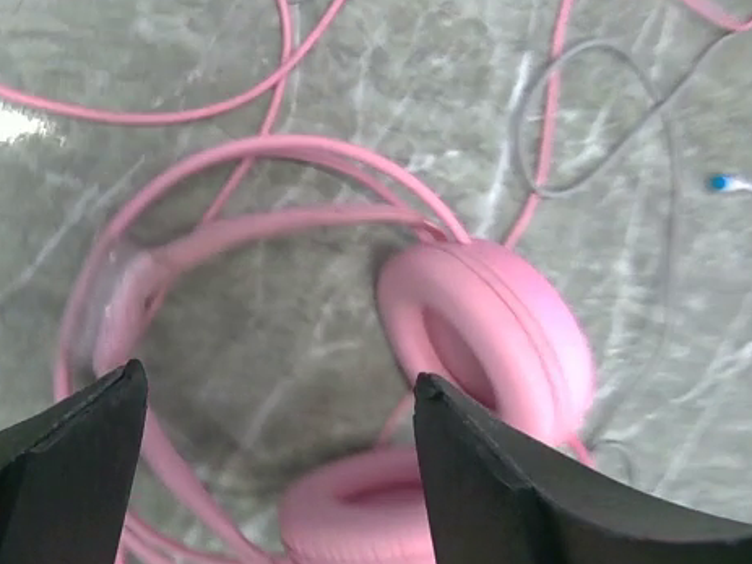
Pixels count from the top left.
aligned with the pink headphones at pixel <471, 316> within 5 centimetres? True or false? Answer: false
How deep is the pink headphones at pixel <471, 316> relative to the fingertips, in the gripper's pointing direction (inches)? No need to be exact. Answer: Roughly 3 inches ahead of the tips.
